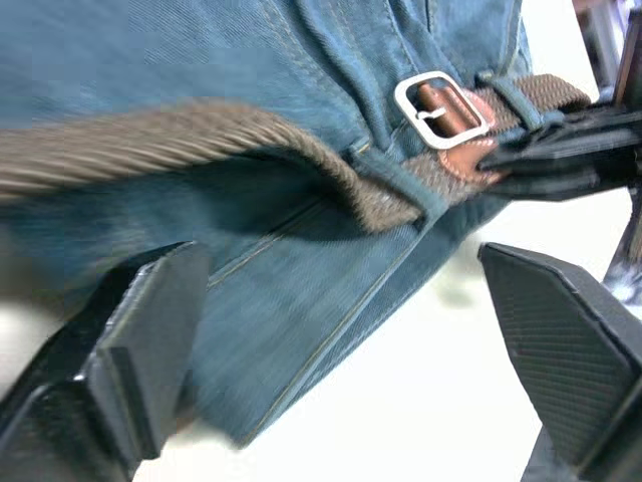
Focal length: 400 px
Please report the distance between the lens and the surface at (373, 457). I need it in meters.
0.166 m
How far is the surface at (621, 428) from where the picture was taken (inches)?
2.3 in
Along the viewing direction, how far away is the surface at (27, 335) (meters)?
0.096 m
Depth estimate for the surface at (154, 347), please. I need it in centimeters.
6.8 cm
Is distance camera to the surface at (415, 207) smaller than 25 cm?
yes
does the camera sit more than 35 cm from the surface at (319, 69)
no
